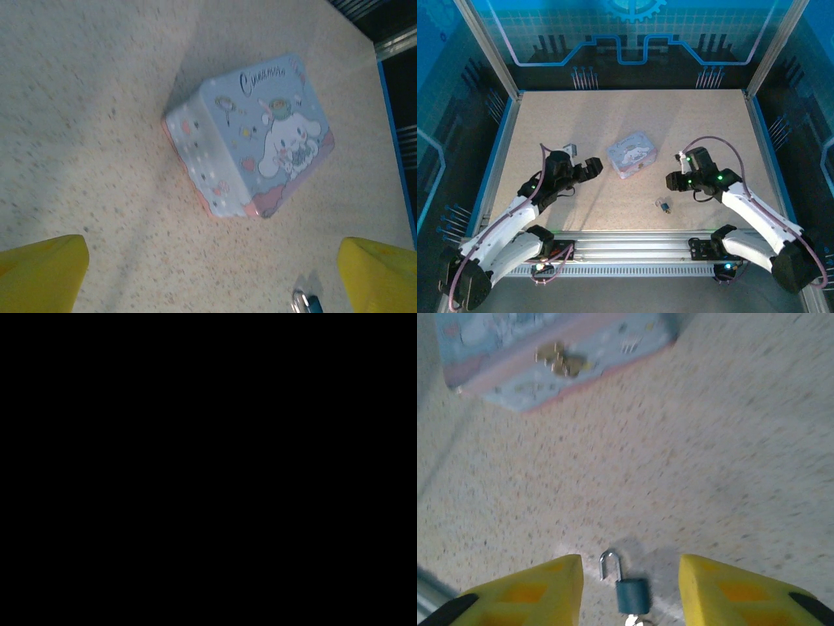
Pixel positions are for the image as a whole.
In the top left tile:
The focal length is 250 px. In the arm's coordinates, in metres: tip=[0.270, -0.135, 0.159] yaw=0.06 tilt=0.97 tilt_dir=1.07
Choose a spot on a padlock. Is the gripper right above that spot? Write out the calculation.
Padlock: at (304, 303)
Spot straight below the gripper: (102, 241)
Offset right in the picture ≈ 0.262 m
Offset up in the picture ≈ -0.079 m
Picture right, in the arm's axes = (cos(yaw), sin(yaw)) = (cos(0.06), sin(0.06)) = (0.998, 0.060)
Picture up, in the arm's axes = (-sin(yaw), cos(yaw)) = (-0.060, 0.998)
Move = offset right · picture right + offset up · picture up = 0.262 · (0.998, 0.060) + (-0.079) · (-0.060, 0.998) = (0.266, -0.063) m
Goal = tip + move = (0.270, -0.135) + (0.266, -0.063) = (0.536, -0.198) m
Length of the move = √(0.266² + (-0.063)²) = 0.273 m
Lined up (within 0.02 m)? 0.273 ≥ 0.02, so no
